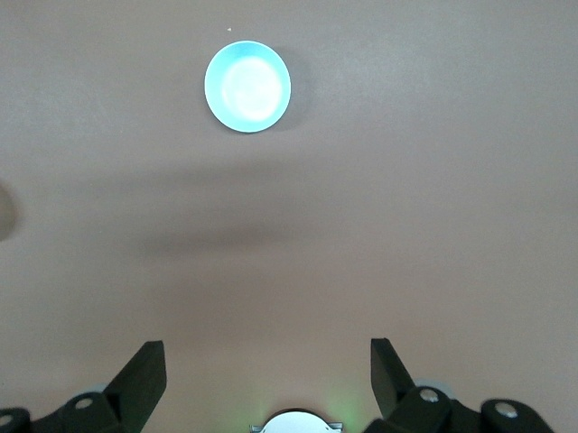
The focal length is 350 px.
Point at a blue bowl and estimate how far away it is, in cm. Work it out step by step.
Location: (247, 87)
Edges: (247, 41), (247, 133)
Apparent size = 133 - 41 = 92 px
True size ≈ 12.7 cm
Depth = focal length × true size / apparent size = 350 × 12.7 / 92 = 48.3 cm
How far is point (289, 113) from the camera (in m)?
0.529
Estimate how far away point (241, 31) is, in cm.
50.1
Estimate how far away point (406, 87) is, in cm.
51.4
